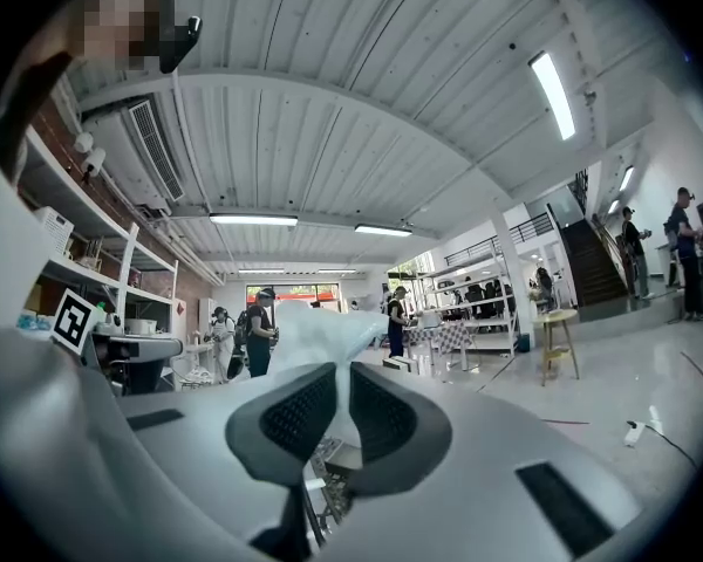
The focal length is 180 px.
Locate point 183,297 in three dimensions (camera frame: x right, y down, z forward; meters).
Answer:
(-3.699, 0.395, 3.000)

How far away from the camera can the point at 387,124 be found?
4.725ft

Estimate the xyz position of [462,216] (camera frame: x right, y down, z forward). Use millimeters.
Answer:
(2354, -1369, 3281)

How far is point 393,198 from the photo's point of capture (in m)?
2.68

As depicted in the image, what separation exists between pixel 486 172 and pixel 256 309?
3.68m

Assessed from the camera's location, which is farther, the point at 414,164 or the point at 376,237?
the point at 376,237

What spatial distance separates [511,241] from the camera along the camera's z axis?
8.604 feet

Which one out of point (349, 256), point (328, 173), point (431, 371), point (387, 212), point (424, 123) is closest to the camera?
point (424, 123)

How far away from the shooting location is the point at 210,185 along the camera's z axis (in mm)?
1796

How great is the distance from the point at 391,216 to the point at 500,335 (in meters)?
3.24

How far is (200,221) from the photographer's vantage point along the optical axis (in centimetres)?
244.5

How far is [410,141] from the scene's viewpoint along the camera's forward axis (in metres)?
1.64

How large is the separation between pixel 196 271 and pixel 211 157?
10.725ft

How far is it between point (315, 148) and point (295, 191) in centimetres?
77.3

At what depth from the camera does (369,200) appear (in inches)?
106.00

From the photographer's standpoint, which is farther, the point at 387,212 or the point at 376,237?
the point at 376,237

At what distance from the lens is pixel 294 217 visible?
2.31 metres

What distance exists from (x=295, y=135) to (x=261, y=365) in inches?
103.90

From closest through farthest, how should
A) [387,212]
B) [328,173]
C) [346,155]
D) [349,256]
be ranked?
[346,155]
[328,173]
[387,212]
[349,256]

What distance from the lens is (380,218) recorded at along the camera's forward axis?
3237mm

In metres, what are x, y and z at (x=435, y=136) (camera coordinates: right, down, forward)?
(0.885, -1.507, 1.437)

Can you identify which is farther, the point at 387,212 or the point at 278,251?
the point at 278,251

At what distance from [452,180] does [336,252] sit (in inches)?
123.34
